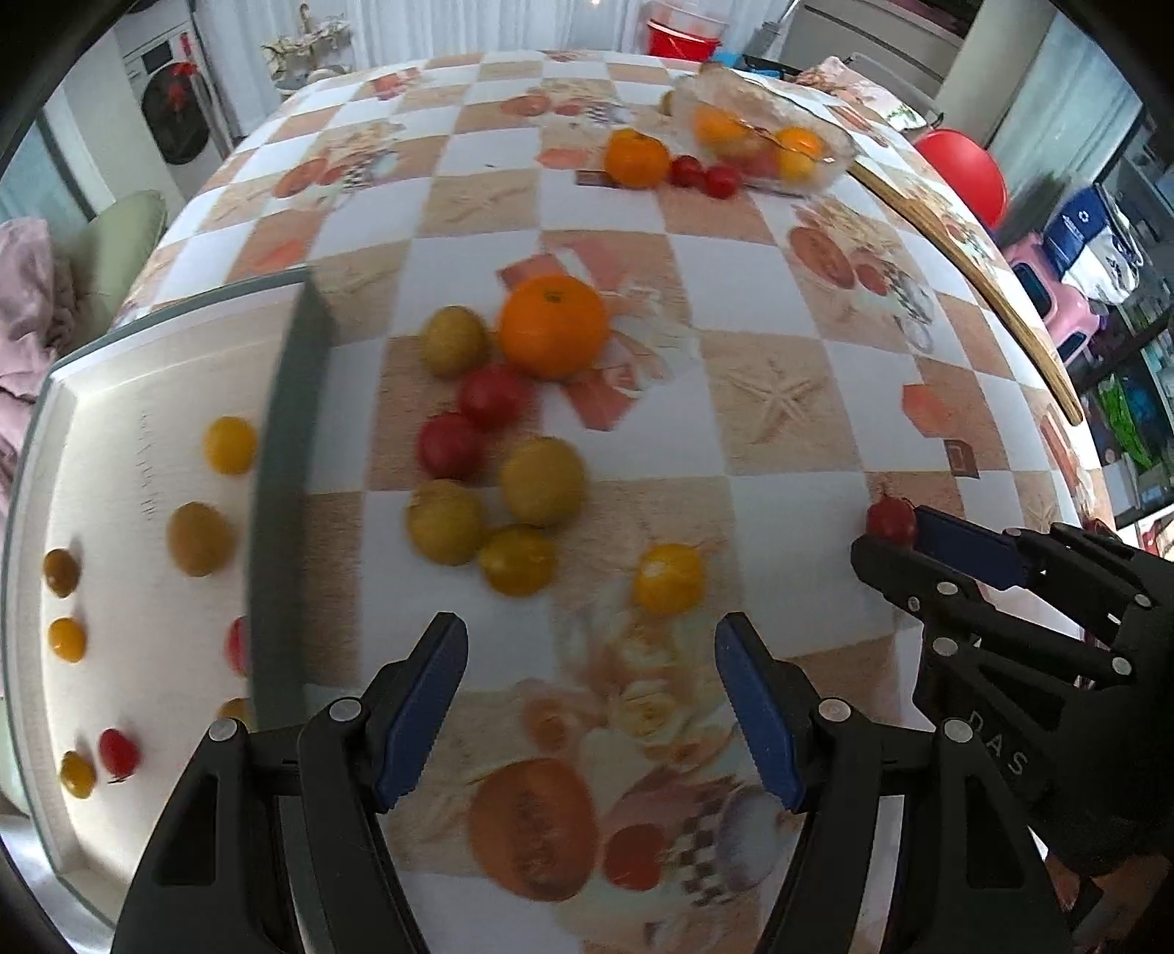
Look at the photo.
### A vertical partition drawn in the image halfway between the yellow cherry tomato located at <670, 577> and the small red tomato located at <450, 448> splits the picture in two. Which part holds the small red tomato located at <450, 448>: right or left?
left

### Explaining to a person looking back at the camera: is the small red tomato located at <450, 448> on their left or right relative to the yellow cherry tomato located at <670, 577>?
right

